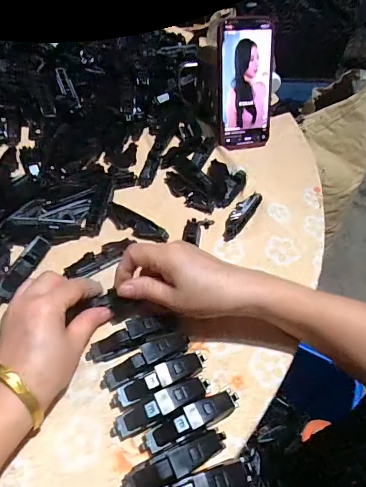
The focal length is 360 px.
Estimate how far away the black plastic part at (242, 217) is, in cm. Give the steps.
Edges: (258, 193), (223, 240)
Real size across the view ≈ 6.9 cm
Apparent size = √((258 - 223)² + (240 - 193)²) = 59 px
Distance from the camera = focal length · real size / apparent size = 360 · 6.9 / 59 = 42.1 cm
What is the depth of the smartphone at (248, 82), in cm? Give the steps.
Edges: (246, 16), (245, 148)
Real size across the view ≈ 17.7 cm
Apparent size = √((246 - 245)² + (148 - 16)²) = 132 px
Distance from the camera = focal length · real size / apparent size = 360 · 17.7 / 132 = 48.3 cm
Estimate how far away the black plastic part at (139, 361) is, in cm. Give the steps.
Edges: (100, 384), (188, 337)
Real size across the view ≈ 8.4 cm
Apparent size = √((188 - 100)² + (384 - 337)²) = 100 px
Distance from the camera = focal length · real size / apparent size = 360 · 8.4 / 100 = 30.2 cm
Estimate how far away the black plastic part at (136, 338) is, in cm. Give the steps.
Edges: (85, 357), (173, 316)
Real size across the view ≈ 8.5 cm
Apparent size = √((173 - 85)² + (357 - 316)²) = 97 px
Distance from the camera = focal length · real size / apparent size = 360 · 8.5 / 97 = 31.5 cm
